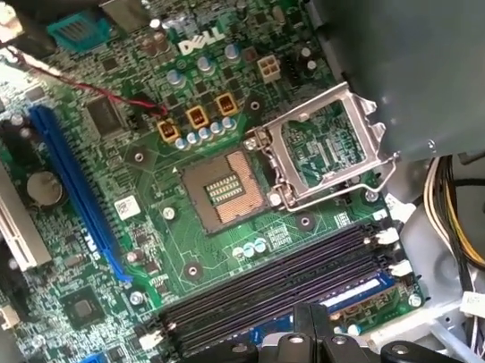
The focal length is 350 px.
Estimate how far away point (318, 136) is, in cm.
21.0
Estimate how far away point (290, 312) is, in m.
0.21
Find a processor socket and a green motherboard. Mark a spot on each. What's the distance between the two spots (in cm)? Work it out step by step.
Processor socket: pixel (227, 188), depth: about 21.1 cm
Green motherboard: pixel (150, 258), depth: about 21.5 cm
Offset in the image plane: about 6.4 cm
Depth offset = 21.5 - 21.1 = 0.4 cm
Total distance = sqrt(offset in the image plane^2 + depth offset^2) = sqrt(6.4^2 + 0.4^2) = 6.4 cm
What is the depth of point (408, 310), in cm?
22.4
